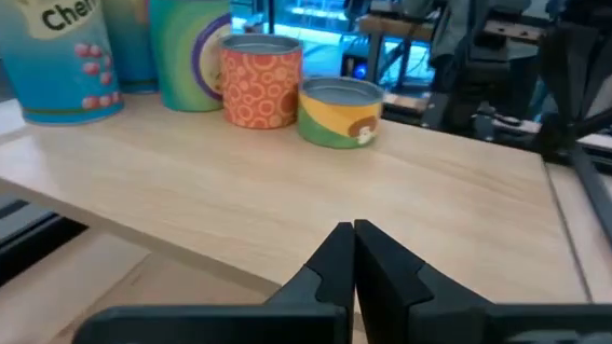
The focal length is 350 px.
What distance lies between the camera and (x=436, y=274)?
6.9cm

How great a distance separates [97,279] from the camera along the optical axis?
326 millimetres

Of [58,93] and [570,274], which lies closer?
[570,274]

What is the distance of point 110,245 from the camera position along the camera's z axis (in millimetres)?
362

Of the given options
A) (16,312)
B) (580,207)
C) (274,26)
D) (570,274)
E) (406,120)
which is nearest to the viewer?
(570,274)

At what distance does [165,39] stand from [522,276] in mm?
276

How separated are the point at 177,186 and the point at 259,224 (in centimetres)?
5.8

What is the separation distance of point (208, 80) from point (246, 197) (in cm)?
12.6

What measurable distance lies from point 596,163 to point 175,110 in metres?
0.631

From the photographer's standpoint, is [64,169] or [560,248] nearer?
[560,248]

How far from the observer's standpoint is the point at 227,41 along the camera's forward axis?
0.887 ft

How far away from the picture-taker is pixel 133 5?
0.922 ft

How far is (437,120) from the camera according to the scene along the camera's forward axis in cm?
62.1

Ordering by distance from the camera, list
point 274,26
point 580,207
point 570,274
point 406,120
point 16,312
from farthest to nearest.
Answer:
point 274,26 > point 406,120 > point 16,312 > point 580,207 > point 570,274

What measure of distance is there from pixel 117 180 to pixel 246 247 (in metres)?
0.094

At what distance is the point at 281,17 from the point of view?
3817mm

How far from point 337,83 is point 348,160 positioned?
7.3cm

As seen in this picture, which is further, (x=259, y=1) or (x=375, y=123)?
(x=259, y=1)

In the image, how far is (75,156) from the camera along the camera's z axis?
22.2cm

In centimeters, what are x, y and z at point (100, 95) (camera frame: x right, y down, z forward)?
(-15.1, -5.6, 26.1)

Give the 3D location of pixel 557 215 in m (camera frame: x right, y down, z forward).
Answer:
(0.155, 0.027, 0.208)

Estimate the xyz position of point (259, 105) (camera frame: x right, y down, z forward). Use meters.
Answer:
(-0.034, -0.049, 0.258)

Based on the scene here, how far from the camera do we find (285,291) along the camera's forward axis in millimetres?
63
